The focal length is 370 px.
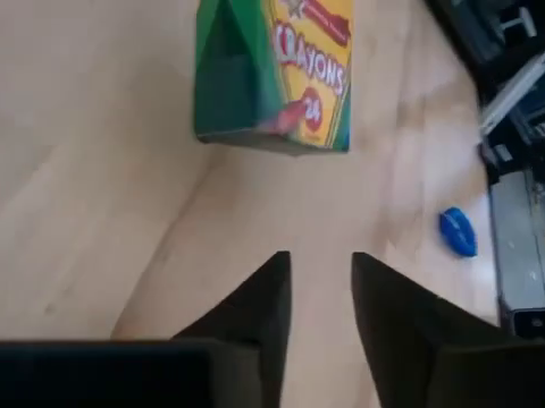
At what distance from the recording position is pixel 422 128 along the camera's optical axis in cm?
36.2

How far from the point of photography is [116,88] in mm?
151

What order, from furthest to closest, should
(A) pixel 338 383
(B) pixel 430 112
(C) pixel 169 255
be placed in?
(B) pixel 430 112 > (A) pixel 338 383 > (C) pixel 169 255

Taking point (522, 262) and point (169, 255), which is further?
point (522, 262)

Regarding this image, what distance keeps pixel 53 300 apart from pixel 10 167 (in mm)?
44

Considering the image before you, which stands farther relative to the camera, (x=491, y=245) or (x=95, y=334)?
(x=491, y=245)

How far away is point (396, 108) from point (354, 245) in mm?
170

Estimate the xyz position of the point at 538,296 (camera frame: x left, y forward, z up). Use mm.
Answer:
(-2316, 3052, -805)

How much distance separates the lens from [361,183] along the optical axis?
25.2 centimetres

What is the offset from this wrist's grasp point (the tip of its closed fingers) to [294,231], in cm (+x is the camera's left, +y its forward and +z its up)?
(0.4, 8.4, 0.5)

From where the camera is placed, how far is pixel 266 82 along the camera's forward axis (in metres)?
0.112

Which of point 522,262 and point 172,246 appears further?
point 522,262

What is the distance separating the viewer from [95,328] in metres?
0.119

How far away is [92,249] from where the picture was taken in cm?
12.6

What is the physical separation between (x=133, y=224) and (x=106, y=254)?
0.015 meters

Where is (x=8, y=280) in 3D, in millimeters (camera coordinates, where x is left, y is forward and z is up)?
(76, 108, -22)

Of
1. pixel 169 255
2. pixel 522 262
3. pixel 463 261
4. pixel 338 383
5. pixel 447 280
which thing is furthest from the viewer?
pixel 522 262

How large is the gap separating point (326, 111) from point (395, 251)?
0.479 feet

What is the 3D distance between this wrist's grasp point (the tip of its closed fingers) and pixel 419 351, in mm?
49

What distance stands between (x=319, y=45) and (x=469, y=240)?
26.5 cm

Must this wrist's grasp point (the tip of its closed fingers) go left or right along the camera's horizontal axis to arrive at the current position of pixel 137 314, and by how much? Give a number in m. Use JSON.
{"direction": "left", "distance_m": 0.062}

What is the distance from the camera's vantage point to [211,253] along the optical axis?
0.511 ft

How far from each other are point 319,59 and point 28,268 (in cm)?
12.0

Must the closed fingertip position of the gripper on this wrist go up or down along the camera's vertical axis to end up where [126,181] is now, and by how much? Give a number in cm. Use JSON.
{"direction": "up", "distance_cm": 2.8}

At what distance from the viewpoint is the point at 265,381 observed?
0.064 meters

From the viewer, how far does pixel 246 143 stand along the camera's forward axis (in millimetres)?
132

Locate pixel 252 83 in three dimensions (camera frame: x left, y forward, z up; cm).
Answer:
(0.6, 11.0, 3.6)
